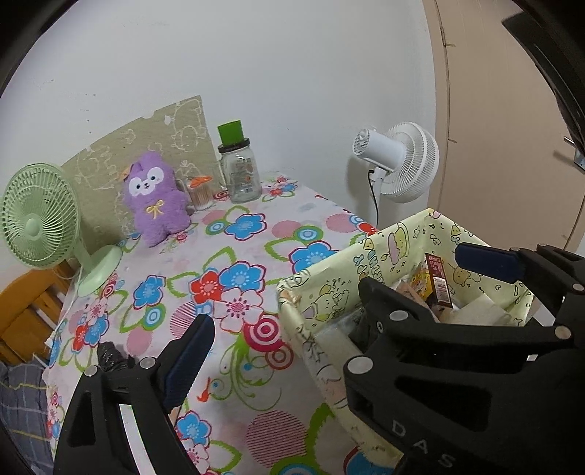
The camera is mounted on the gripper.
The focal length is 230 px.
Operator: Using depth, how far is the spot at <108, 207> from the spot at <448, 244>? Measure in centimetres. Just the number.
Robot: 71.0
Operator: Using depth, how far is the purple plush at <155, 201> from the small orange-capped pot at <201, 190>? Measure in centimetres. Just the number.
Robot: 11.8
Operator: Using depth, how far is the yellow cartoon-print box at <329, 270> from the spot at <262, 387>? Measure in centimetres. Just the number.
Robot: 13.5
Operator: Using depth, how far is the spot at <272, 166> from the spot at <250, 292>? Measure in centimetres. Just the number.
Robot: 46.3
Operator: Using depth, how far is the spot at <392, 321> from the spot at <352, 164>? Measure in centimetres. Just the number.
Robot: 81.2
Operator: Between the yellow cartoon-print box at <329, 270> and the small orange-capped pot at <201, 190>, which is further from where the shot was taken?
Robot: small orange-capped pot
